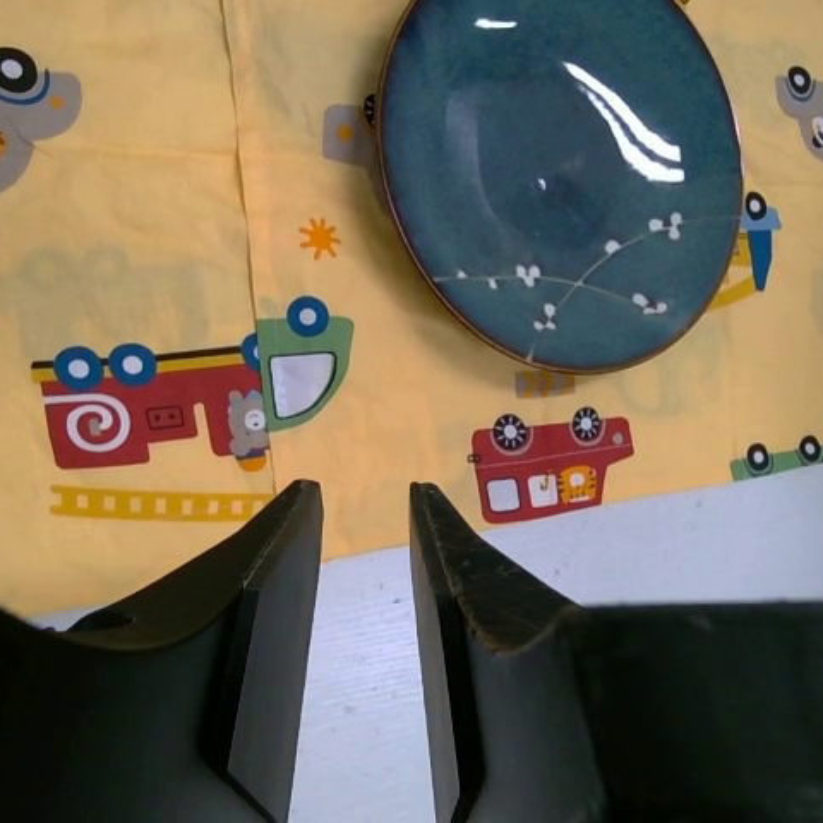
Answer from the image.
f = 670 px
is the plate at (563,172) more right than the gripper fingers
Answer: Yes
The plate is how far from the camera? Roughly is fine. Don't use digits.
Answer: Three hundred forty-nine millimetres
